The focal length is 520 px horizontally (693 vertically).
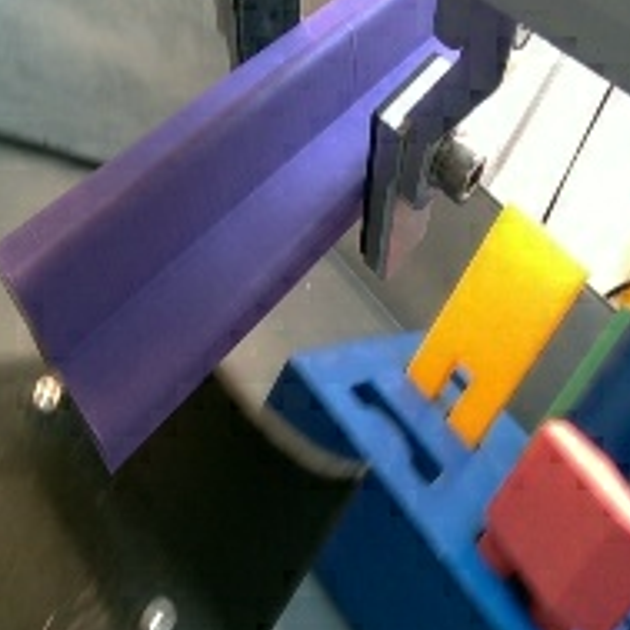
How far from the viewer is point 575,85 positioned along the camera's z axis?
2.022 ft

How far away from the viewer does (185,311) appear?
0.112 m

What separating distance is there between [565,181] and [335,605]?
0.515 metres

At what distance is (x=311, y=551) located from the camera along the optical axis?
163 mm

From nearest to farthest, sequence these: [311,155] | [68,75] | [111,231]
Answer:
[111,231]
[311,155]
[68,75]

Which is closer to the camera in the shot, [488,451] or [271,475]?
[271,475]

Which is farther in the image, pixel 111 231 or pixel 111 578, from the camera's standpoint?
pixel 111 578

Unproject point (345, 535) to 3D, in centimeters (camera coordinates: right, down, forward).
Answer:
(1.3, 7.2, 23.0)

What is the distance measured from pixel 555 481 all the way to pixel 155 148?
0.600ft

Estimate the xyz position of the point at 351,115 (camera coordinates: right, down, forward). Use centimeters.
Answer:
(1.0, -4.1, 14.1)

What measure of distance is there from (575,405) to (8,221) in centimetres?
31.0

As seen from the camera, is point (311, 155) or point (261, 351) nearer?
point (311, 155)

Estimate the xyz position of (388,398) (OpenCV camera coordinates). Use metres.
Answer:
(0.039, 0.033, 0.282)

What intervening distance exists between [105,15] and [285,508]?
1.092 feet

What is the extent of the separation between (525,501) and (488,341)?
9.7 cm

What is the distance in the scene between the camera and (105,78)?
370 millimetres

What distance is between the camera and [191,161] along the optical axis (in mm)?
112

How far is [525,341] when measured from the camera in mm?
294

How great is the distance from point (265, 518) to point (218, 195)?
0.087m

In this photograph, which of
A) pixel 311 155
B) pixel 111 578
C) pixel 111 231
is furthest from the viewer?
pixel 111 578

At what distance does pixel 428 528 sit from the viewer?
21.4cm

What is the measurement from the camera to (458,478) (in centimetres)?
26.9

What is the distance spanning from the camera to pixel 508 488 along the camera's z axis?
226mm
